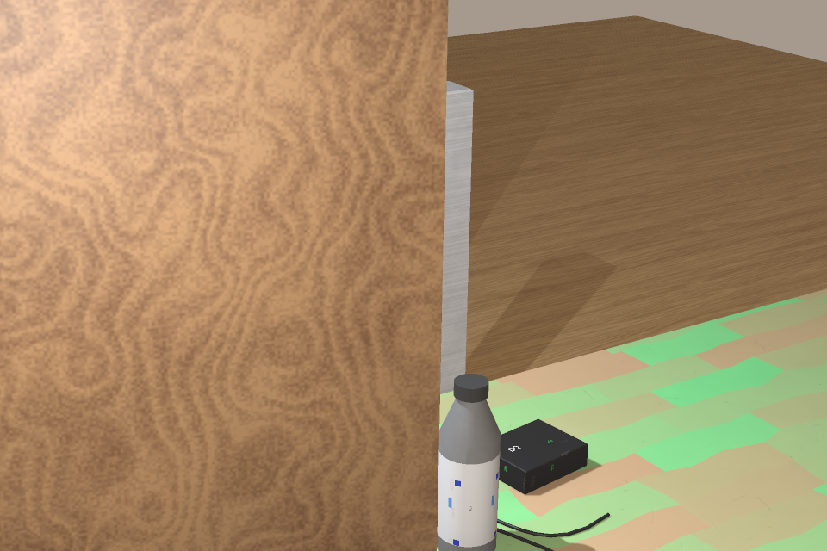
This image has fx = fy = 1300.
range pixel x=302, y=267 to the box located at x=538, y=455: 0.60 metres
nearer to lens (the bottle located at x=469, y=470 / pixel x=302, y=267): pixel x=302, y=267
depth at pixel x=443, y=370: 2.53 metres
